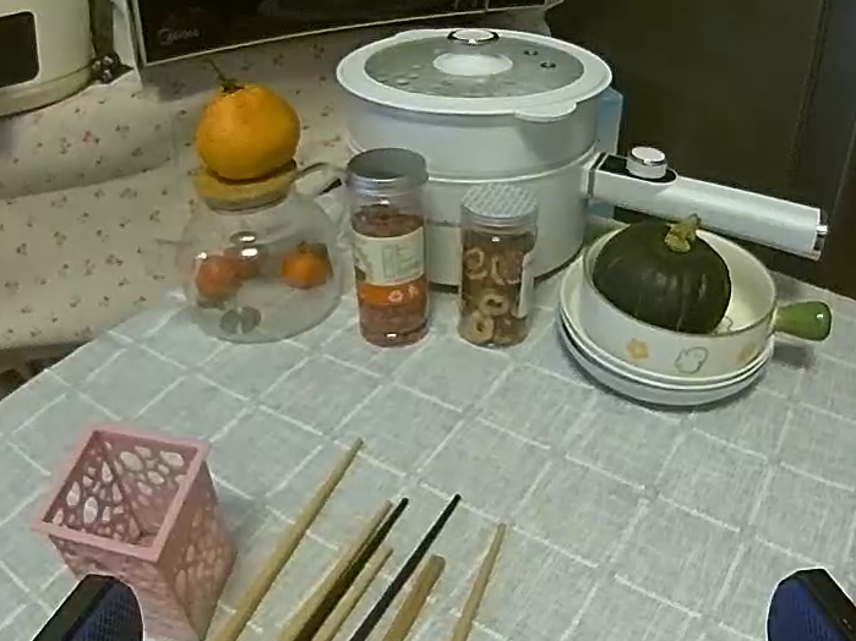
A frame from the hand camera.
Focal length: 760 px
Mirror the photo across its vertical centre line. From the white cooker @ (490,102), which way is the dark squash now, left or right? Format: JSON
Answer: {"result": "left"}
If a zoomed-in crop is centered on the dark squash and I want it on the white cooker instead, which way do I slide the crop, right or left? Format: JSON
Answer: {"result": "left"}
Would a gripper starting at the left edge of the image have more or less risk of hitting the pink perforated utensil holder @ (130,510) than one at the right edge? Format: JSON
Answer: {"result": "more"}
